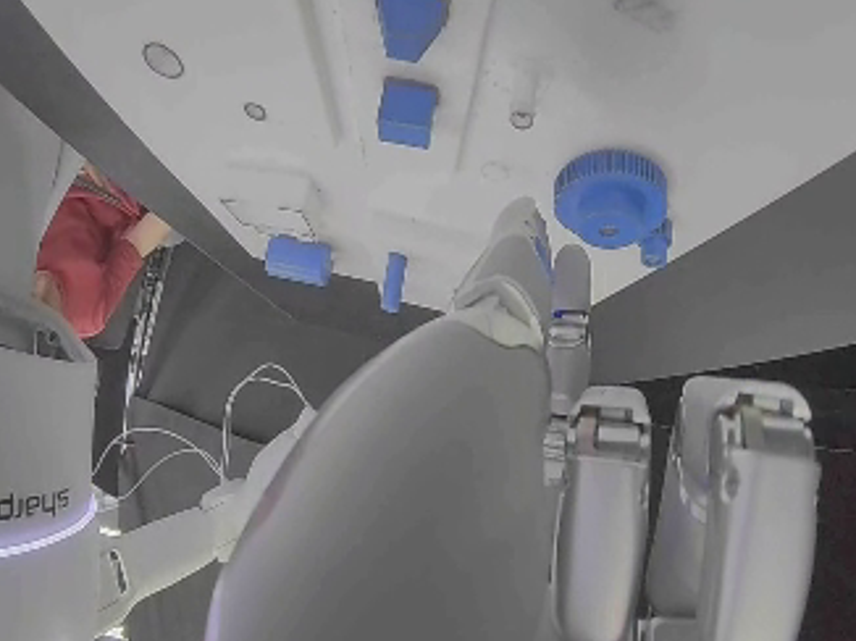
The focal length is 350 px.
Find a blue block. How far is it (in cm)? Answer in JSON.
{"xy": [408, 111], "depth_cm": 12.6}
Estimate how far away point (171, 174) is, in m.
0.235
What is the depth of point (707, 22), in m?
0.077
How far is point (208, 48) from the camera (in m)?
0.111
